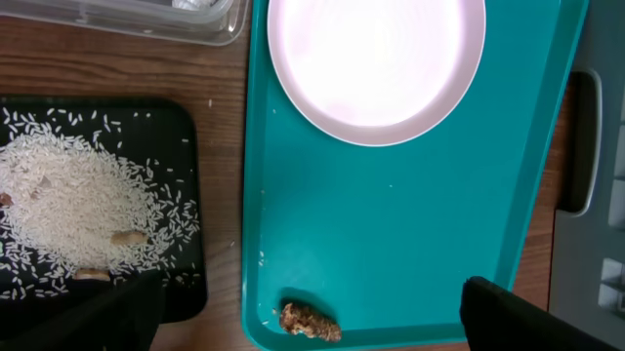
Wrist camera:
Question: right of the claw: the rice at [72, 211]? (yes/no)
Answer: No.

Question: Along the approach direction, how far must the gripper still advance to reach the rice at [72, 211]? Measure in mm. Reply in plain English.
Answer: Measured along the approach axis, the fingertips are short of the rice at [72, 211] by 150 millimetres.

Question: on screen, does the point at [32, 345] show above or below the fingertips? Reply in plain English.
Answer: The point at [32, 345] appears below the fingertips in the photo.

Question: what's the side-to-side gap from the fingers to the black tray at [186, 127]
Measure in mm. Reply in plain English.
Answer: Lining my fingers up with the black tray at [186, 127] takes a sideways move of 106 millimetres left.

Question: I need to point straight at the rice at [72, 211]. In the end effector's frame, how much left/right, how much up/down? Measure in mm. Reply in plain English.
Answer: The sideways and vertical offset from the gripper's axis to the rice at [72, 211] is 199 millimetres left and 68 millimetres down.

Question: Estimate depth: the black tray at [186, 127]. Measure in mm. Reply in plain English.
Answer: Seen from the camera, the black tray at [186, 127] lies at a depth of 264 millimetres.

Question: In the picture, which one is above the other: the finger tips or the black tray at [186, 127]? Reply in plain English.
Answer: The black tray at [186, 127] appears above the finger tips in the picture.

